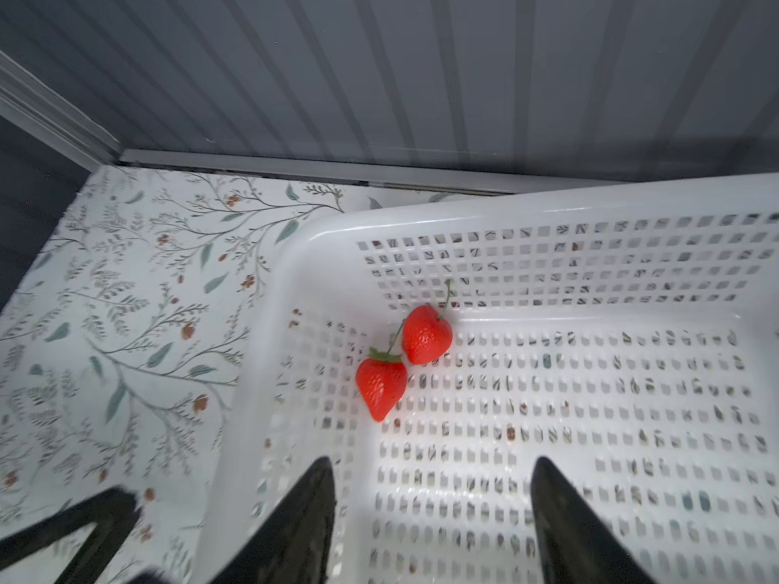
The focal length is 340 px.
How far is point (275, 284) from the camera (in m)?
0.204
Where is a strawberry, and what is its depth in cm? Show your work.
Pixel: (382, 372)
Opposite edges: (357, 369), (401, 397)
Span in pixels = sqrt((401 - 357)**2 + (397 - 369)**2) = 52 px
Actual span ~ 3.7 cm
Depth = focal length * actual span / span in pixels = 340 * 3.7 / 52 = 24.2 cm
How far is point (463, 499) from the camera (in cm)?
23.6
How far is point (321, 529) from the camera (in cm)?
6.8
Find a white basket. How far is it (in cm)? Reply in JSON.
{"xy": [693, 347], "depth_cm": 23.5}
